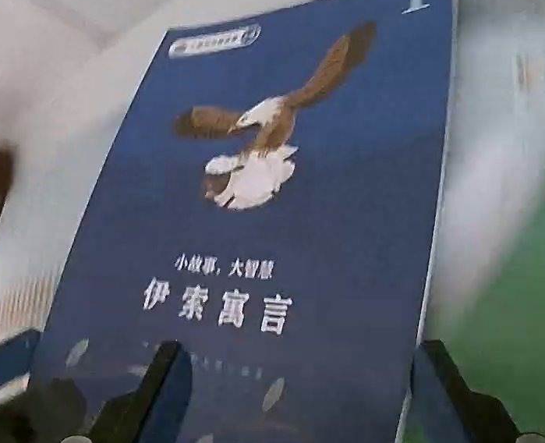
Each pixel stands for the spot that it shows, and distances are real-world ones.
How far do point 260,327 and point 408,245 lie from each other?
0.06 m

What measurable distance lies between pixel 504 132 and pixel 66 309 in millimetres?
198

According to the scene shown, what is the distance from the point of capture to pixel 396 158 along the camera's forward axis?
0.519ft

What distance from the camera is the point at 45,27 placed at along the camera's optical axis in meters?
0.37

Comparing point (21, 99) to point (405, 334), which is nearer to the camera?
point (405, 334)

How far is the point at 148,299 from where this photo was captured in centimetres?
18.8

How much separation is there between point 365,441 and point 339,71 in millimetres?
143

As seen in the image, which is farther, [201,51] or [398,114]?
[201,51]

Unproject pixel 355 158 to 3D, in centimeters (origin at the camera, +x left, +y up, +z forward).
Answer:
(-2.9, 2.2, 16.7)

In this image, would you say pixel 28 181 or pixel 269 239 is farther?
pixel 28 181

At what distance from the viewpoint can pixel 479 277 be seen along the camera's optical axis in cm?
13.3

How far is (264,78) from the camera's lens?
0.712ft

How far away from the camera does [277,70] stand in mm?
214

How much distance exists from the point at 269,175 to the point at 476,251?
84mm

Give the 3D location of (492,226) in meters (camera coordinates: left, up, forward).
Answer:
(-0.067, -0.001, 0.136)

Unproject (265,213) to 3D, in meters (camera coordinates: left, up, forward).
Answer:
(0.003, 0.003, 0.178)

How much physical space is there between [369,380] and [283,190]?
0.256 ft

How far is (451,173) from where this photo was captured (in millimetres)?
151

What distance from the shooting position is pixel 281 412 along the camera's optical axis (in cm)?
13.7

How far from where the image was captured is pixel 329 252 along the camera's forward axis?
15.6cm

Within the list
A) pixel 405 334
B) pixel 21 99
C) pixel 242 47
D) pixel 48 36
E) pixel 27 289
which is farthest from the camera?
pixel 21 99

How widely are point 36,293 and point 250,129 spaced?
8.89 inches

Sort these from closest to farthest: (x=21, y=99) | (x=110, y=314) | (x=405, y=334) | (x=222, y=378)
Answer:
1. (x=405, y=334)
2. (x=222, y=378)
3. (x=110, y=314)
4. (x=21, y=99)
